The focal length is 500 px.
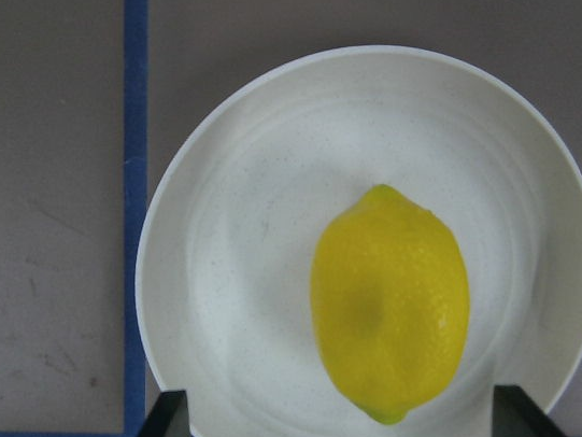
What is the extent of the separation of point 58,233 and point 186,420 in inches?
4.73

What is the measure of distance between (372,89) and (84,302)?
16.0cm

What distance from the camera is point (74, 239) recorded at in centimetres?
22.6

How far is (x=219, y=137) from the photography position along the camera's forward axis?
0.205 m

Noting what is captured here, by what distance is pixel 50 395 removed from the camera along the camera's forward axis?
236mm

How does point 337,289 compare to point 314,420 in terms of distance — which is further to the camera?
point 314,420

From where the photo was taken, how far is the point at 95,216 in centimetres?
22.5

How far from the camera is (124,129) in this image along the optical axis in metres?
0.219

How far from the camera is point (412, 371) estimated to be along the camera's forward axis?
172mm

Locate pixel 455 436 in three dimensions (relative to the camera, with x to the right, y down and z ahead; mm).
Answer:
(76, 101, 230)

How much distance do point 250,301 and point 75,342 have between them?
83 millimetres

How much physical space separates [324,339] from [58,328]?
0.126m

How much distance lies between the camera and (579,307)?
0.715 ft

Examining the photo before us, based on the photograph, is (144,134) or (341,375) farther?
(144,134)

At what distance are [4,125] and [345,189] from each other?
15.0 centimetres

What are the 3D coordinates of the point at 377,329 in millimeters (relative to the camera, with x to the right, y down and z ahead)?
(30, 39, 175)

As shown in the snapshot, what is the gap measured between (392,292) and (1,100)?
0.180m

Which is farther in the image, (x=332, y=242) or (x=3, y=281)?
(x=3, y=281)

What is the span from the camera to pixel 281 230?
226 mm

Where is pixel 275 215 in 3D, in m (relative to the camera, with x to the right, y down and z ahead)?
(-0.007, -0.001, 0.225)

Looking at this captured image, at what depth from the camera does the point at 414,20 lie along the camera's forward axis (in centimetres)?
21.9
